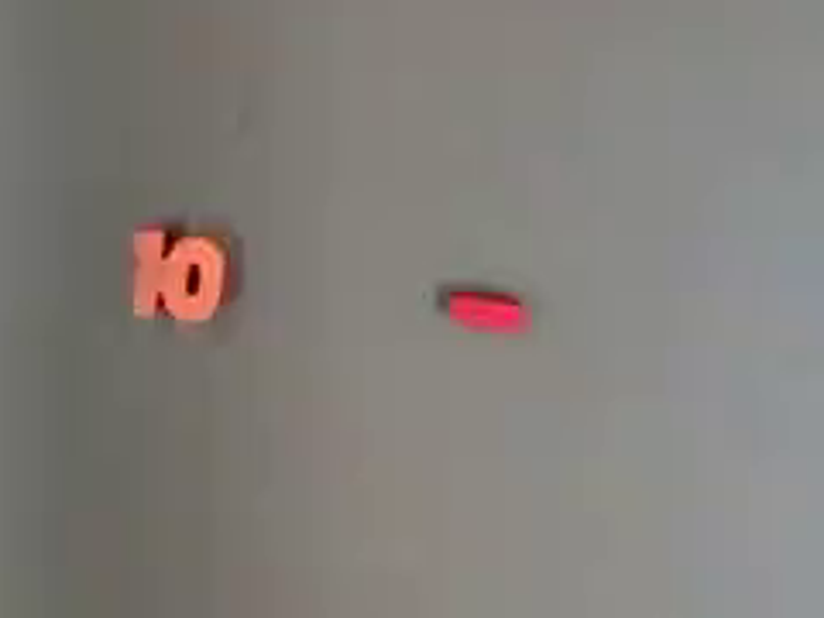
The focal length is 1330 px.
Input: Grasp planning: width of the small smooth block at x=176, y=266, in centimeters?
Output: Roughly 3.9 cm
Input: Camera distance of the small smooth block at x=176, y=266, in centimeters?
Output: Roughly 57.8 cm
